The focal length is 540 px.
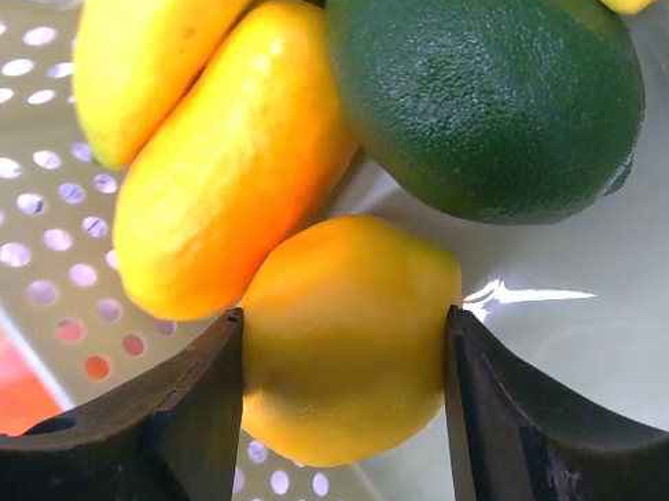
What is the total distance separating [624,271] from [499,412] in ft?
0.35

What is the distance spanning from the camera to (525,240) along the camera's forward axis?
0.18 metres

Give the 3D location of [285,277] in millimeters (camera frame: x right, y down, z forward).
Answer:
(-12, 7, 140)

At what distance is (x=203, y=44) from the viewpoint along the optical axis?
0.471 feet

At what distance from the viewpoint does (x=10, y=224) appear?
0.18 metres

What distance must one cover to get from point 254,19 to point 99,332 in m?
0.12

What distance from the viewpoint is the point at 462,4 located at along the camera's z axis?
107 millimetres

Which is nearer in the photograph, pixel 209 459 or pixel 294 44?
pixel 209 459

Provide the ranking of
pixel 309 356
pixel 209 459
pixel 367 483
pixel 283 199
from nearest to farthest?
pixel 209 459, pixel 309 356, pixel 283 199, pixel 367 483

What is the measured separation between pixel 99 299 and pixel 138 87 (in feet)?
0.26

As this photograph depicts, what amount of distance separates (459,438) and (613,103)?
3.25 inches

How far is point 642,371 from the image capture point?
17.3cm

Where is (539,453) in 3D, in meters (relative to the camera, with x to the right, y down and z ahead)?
(0.025, 0.025, 0.064)

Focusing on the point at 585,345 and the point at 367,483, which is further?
the point at 367,483

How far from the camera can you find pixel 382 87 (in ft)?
0.39

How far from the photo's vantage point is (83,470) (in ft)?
0.20

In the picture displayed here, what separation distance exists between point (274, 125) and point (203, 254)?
0.147ft

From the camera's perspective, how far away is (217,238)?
0.16m

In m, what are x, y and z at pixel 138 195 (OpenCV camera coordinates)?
(-0.057, -0.016, 0.161)

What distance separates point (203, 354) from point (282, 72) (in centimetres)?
7.4

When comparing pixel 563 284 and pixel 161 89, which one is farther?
pixel 563 284

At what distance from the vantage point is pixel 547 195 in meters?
0.12

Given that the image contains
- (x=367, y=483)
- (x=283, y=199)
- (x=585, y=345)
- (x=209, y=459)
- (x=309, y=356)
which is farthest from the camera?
(x=367, y=483)
